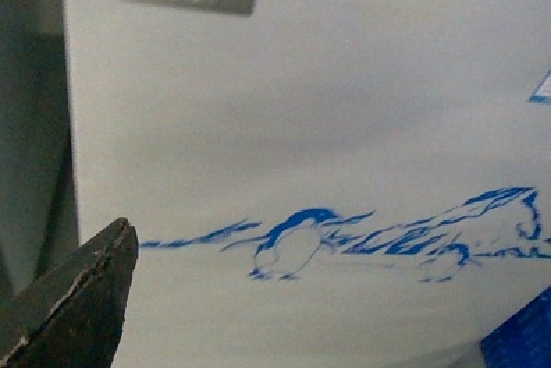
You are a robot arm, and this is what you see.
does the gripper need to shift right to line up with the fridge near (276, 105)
no
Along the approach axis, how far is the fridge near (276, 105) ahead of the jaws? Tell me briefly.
Roughly 9.5in ahead of the tips.
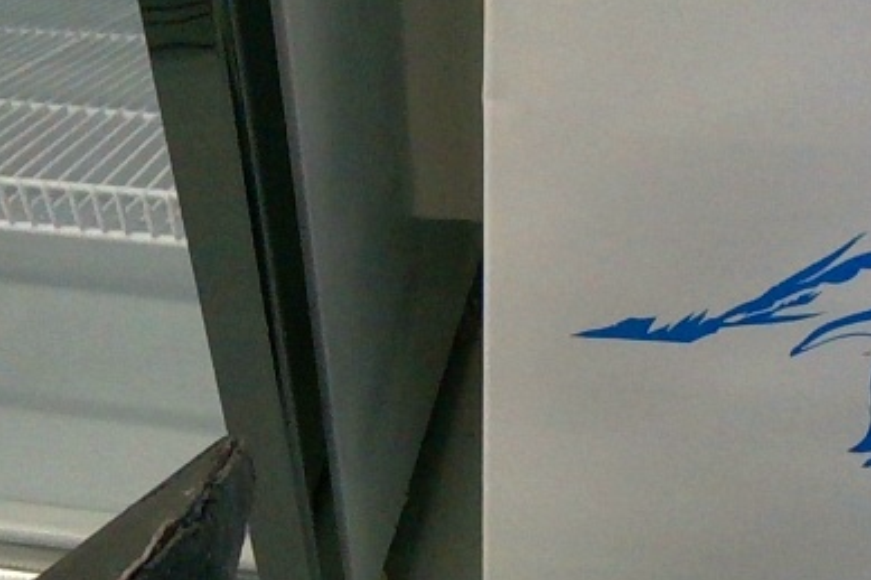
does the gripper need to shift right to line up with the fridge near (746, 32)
yes
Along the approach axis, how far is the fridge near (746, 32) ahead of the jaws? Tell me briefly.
Roughly 7.3in ahead of the tips.
